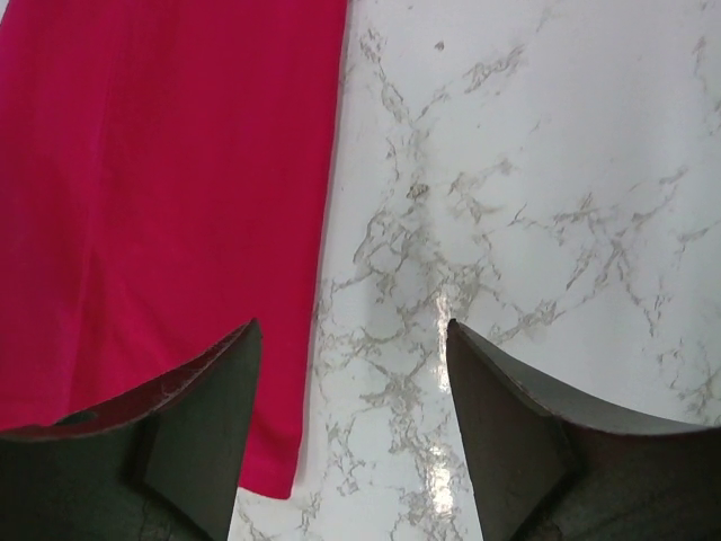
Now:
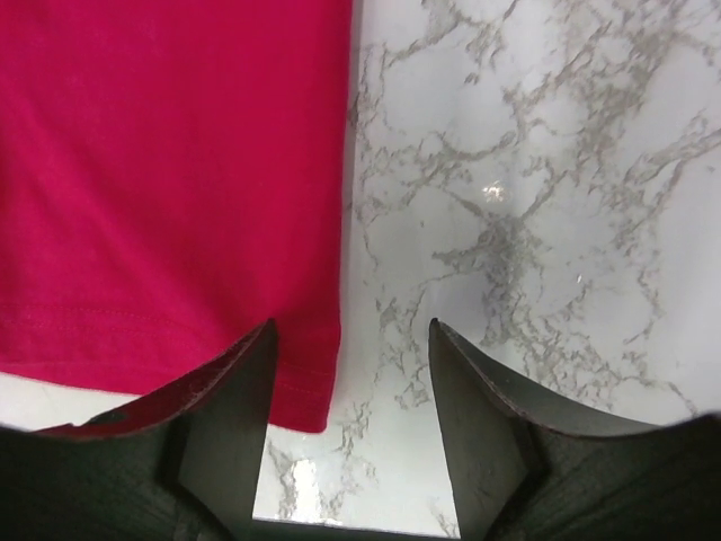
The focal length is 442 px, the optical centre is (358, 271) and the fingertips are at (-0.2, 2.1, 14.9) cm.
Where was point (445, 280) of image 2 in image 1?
[367, 411]
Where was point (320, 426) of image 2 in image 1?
[286, 494]
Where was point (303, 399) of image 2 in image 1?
[273, 474]
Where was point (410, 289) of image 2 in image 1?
[346, 416]
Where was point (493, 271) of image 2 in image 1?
[395, 406]
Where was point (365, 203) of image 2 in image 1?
[320, 365]
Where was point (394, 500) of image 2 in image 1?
out of view
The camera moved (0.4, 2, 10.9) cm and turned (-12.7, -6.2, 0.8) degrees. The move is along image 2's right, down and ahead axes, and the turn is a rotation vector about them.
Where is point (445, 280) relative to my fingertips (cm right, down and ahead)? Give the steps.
Same point in image 1: (367, 411)
Lens distortion: small
With the camera's turn undone = (367, 411) rotated by (12.7, 6.2, -0.8) degrees = (415, 309)
Disparity in x = 415 - 445 = -30 px
Pixels from centre = 415 - 358 = 57 px
Depth = (focal length * move right - pixels from centre * move ahead) / disparity = (442 * 0.4 - 57 * 10.9) / (-30) = (176.8 - 621.3) / (-30) = -444.5 / (-30) = 14.8 cm
Right of the camera = (x - centre x) * depth / focal length = (445 - 358) * 14.8 / 442 = 2.9 cm
Down from the camera = (y - centre y) * depth / focal length = (280 - 271) * 14.8 / 442 = 0.3 cm
Offset = (right, down, depth) - fingertips = (2.9, 0.3, 14.8) - (-0.2, 2.1, 14.9) = (3.1, -1.8, -0.1) cm
Between the fingers? maybe
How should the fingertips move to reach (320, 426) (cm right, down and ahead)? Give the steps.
Same point in image 1: (286, 494)
Lens distortion: too large to triangulate
Depth by eye: about 16.5 cm
Right of the camera = (x - centre x) * depth / focal length = (320 - 358) * 16.5 / 442 = -1.4 cm
Down from the camera = (y - centre y) * depth / focal length = (426 - 271) * 16.5 / 442 = 5.8 cm
Offset = (right, down, depth) - fingertips = (-1.4, 5.8, 16.5) - (-0.2, 2.1, 14.9) = (-1.2, 3.7, 1.6) cm
Between the fingers? no
